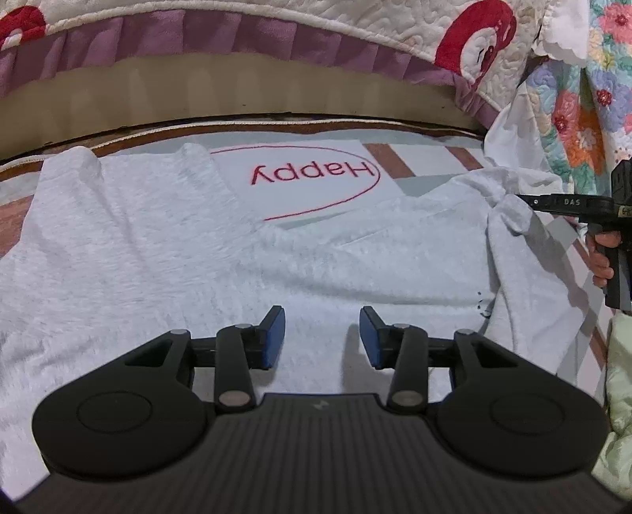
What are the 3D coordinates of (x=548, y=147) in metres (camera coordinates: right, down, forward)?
(0.482, -0.217, 0.441)

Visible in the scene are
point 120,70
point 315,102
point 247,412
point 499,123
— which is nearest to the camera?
point 247,412

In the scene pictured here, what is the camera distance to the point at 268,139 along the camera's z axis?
0.286 meters

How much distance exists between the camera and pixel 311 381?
150mm

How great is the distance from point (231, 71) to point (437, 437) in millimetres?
322

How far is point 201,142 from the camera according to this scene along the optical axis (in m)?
0.258

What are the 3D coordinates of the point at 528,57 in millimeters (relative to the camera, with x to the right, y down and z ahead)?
(400, -370, 350)

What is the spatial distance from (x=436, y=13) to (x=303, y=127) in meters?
0.223

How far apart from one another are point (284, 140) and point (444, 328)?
24.0 cm

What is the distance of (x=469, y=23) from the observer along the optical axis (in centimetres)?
25.3

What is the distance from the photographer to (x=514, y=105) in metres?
0.409

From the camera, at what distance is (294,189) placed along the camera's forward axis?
0.250 metres

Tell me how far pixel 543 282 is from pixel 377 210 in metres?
0.240

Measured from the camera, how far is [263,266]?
185 mm

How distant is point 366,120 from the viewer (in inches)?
14.92

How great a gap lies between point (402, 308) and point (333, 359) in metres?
0.070

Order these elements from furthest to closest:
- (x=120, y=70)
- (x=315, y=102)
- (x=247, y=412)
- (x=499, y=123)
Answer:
(x=499, y=123), (x=315, y=102), (x=120, y=70), (x=247, y=412)

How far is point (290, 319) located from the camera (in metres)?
0.170

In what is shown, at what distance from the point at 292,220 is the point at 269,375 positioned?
0.121 m

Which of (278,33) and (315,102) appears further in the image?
(315,102)

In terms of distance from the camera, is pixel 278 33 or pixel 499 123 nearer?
pixel 278 33

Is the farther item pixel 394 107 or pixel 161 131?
pixel 394 107

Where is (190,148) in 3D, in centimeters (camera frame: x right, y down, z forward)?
(-12.0, -9.5, 24.0)
